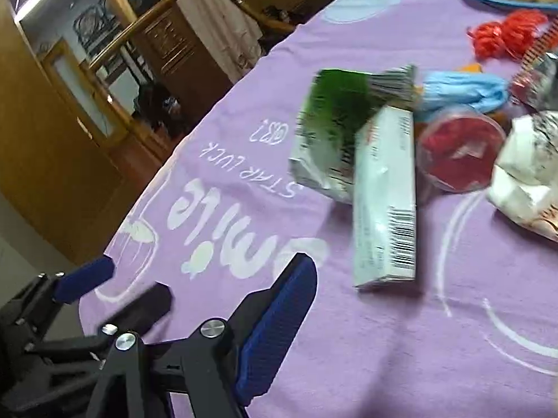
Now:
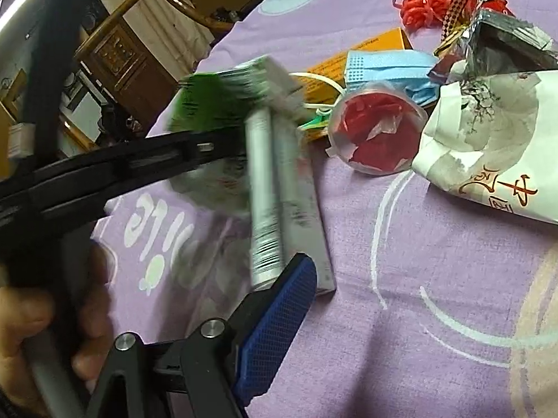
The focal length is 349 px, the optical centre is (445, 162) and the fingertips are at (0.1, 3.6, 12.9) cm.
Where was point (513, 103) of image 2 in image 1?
out of view
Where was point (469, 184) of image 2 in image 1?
[537, 220]
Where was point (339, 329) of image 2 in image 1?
[402, 332]
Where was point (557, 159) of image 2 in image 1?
out of view
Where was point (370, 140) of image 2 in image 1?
[452, 159]
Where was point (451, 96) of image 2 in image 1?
[524, 132]
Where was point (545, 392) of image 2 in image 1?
out of view
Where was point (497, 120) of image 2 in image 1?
out of view
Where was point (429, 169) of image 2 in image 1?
[503, 201]
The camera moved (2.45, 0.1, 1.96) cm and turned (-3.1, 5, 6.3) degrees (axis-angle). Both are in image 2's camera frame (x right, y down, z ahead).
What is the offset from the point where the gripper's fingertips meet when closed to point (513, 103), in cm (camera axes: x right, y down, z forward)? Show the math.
Match in image 1: out of view, so can't triangulate
Estimated depth ≈ 16.9 cm
Right of the camera = (x - centre x) * depth / focal length = (513 - 445) * 16.9 / 349 = 3.3 cm
Down from the camera = (y - centre y) * depth / focal length = (103 - 162) * 16.9 / 349 = -2.9 cm
Offset = (right, down, depth) - fingertips = (3.3, -2.9, 16.9) - (0.1, 3.6, 12.9) = (3.2, -6.5, 4.0) cm
If I closed now, would that point be between the fingertips? no
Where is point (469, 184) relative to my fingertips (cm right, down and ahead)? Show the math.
Match in image 1: (537, 220)
Lens distortion: too large to triangulate
Estimated depth ≈ 15.9 cm
Right of the camera = (x - centre x) * depth / focal length = (469 - 445) * 15.9 / 349 = 1.1 cm
Down from the camera = (y - centre y) * depth / focal length = (184 - 162) * 15.9 / 349 = 1.0 cm
Offset = (right, down, depth) - fingertips = (1.1, 1.0, 15.9) - (0.1, 3.6, 12.9) = (1.0, -2.6, 3.0) cm
If I closed now, would that point be between the fingertips? no
